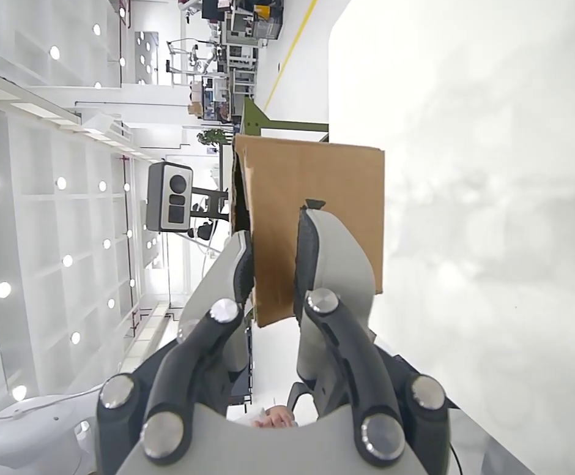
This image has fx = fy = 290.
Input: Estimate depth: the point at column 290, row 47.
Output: Looking through the camera, the point at column 290, row 47 is about 289.3 centimetres away.
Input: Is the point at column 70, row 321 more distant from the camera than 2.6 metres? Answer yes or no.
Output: Yes
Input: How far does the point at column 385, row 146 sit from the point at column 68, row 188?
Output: distance from the point at column 68, row 188 to the point at column 385, row 146 is roughly 606.8 centimetres
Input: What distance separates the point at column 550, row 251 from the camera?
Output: From the lens, the point at column 550, row 251 is about 21.4 centimetres away.
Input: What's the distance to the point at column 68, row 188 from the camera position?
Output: From the viewpoint of this photo, the point at column 68, row 188 is 497.0 centimetres away.
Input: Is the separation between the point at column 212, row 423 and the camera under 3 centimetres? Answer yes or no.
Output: No
